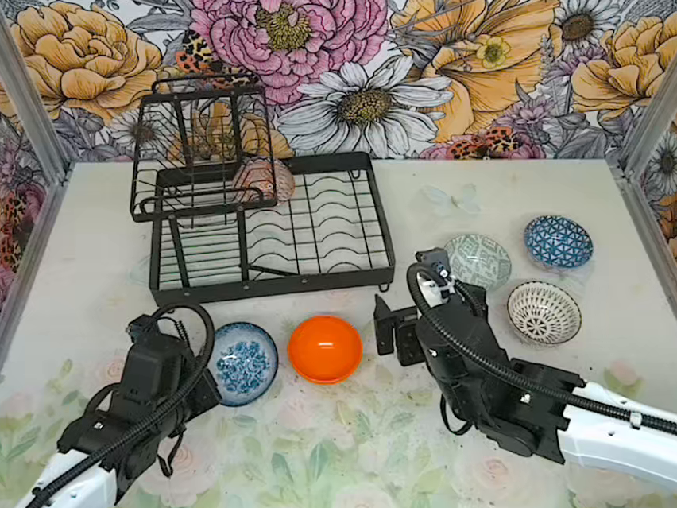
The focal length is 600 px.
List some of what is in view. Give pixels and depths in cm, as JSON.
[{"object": "dark blue patterned bowl", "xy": [559, 242], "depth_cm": 109.0}]
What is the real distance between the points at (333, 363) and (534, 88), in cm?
64.6
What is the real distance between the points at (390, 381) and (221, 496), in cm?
29.7
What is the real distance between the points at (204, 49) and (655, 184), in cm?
91.8
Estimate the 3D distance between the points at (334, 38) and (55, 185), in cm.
66.2
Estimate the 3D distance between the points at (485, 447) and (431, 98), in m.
0.628
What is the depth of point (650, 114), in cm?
117.2
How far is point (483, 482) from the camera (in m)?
0.841
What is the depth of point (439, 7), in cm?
101.5
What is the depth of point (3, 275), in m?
1.072
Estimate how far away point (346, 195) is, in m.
1.156
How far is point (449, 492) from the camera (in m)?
0.834
